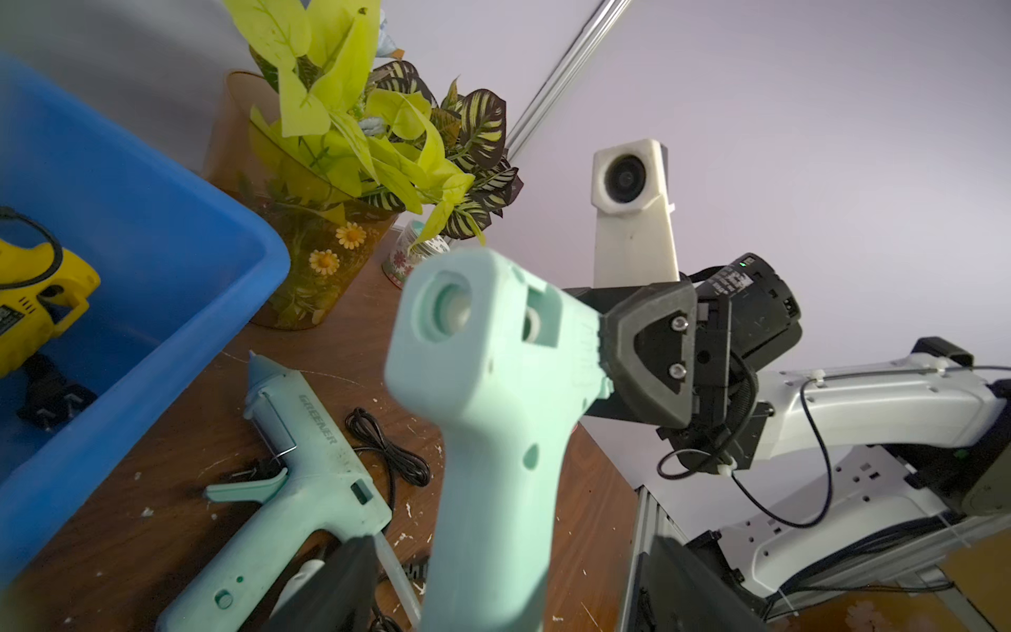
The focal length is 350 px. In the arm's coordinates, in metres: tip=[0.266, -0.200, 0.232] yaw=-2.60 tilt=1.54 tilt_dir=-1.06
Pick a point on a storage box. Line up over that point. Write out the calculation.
Storage box: pixel (187, 257)
Spot straight below the gripper: (506, 543)
Gap right in the image ≈ -0.186 m
Gap up in the image ≈ 0.187 m
Image right, in the arm's axes = (cos(yaw), sin(yaw)) = (cos(-2.60), sin(-2.60)) = (-0.857, -0.516)
Image up, in the arm's axes = (-sin(yaw), cos(yaw)) = (0.516, -0.857)
Move = gap right × image right + gap up × image up = -0.186 × (-0.857, -0.516) + 0.187 × (0.516, -0.857) = (0.256, -0.064) m
Target = tip + move = (0.266, -0.200) + (0.256, -0.064) = (0.522, -0.264) m
Distance to move = √(0.256² + (-0.064)²) = 0.264 m
Lined up already (within 0.02 m)? 0.264 ≥ 0.02, so no
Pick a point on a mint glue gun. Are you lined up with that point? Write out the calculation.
Mint glue gun: pixel (321, 494)
Spot straight below the gripper: (506, 543)
Gap right in the image ≈ -0.028 m
Gap up in the image ≈ 0.110 m
Image right, in the arm's axes = (cos(yaw), sin(yaw)) = (cos(-2.60), sin(-2.60)) = (-0.857, -0.516)
Image up, in the arm's axes = (-sin(yaw), cos(yaw)) = (0.516, -0.857)
Move = gap right × image right + gap up × image up = -0.028 × (-0.857, -0.516) + 0.110 × (0.516, -0.857) = (0.081, -0.080) m
Target = tip + move = (0.266, -0.200) + (0.081, -0.080) = (0.347, -0.280) m
Distance to move = √(0.081² + (-0.080)²) = 0.114 m
Lined up (within 0.02 m)? 0.114 ≥ 0.02, so no
